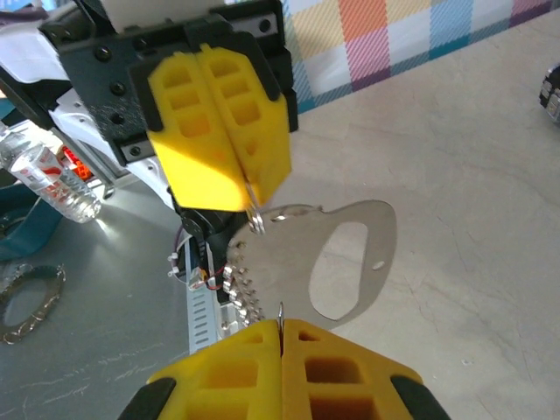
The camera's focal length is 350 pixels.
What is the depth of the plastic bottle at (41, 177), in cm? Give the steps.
Real size ≈ 6.9 cm
Opposite edges: (32, 189), (56, 158)
Size in the image = √((56 − 32)² + (189 − 158)²) = 39 px
Depth = focal length × real size / size in the image = 350 × 6.9 / 39 = 61.9 cm
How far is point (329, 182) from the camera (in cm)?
55.4
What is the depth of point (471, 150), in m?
0.505
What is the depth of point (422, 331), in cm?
37.4
